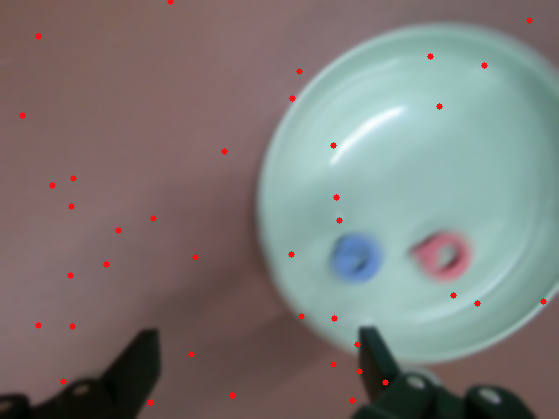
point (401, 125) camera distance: 212 millimetres
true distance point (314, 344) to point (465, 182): 148 millimetres
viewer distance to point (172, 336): 234 millimetres
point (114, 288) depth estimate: 228 millimetres
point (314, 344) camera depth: 236 millimetres
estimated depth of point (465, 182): 218 millimetres
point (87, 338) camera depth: 233 millimetres
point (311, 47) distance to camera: 208 millimetres
